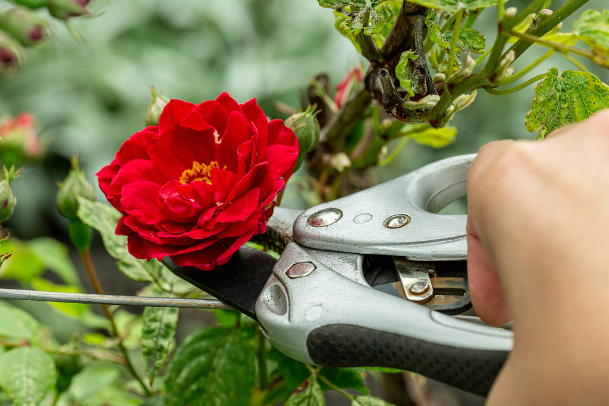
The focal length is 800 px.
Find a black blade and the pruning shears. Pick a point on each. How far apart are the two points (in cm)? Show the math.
Black blade: pixel (232, 278), depth ≈ 30.9 cm
Pruning shears: pixel (371, 283), depth ≈ 30.1 cm
Difference in the image plane ≈ 5.3 cm
Depth difference = 30.9 - 30.1 = 0.8 cm
Distance = sqrt(difference in the image plane^2 + depth difference^2) = sqrt(5.3^2 + 0.8^2) = 5.4 cm
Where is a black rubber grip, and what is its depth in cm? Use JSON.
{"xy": [405, 355], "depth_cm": 25.5}
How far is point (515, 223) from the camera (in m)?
0.22
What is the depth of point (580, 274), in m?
0.21
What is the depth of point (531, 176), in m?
0.22
